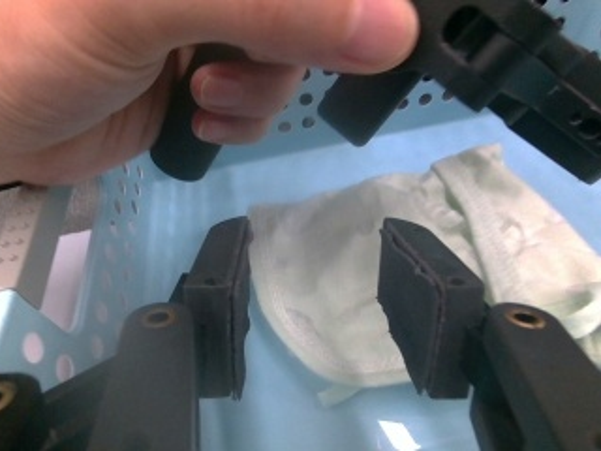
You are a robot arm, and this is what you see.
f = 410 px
* **the spot at pixel 400,202 depth estimate (metres):** 0.19
* **more distant of the spot at pixel 181,395 / the spot at pixel 440,406:** spot at pixel 440,406
* **closer one (the pale green cloth at 340,267, the spot at pixel 194,316):** spot at pixel 194,316
